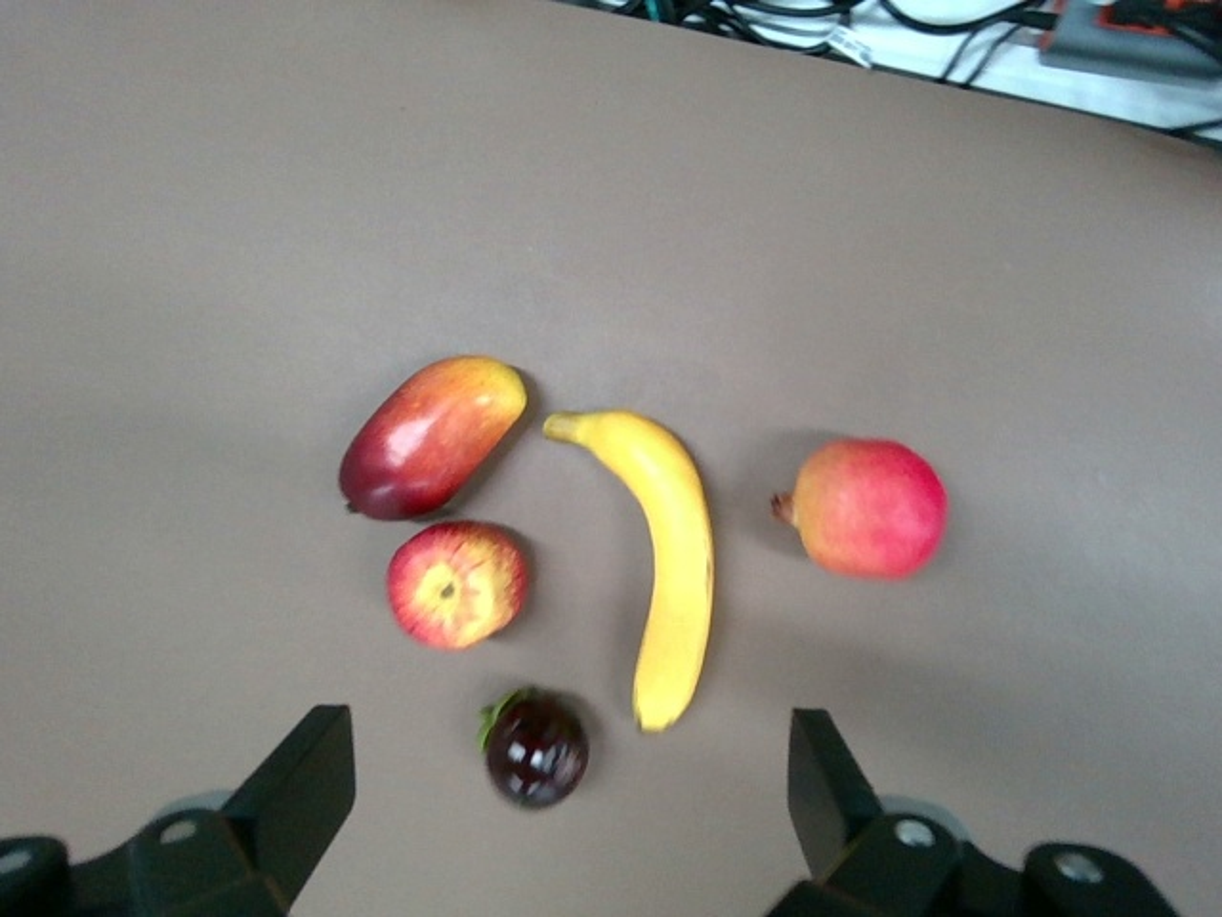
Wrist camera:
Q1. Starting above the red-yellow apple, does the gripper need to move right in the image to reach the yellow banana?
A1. yes

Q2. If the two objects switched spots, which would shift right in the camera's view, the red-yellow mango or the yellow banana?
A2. the red-yellow mango

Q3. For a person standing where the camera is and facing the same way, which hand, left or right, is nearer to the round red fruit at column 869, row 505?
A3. right

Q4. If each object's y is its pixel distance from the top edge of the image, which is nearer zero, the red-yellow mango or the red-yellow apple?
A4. the red-yellow mango

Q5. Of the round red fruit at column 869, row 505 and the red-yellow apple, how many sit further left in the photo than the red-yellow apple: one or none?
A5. none

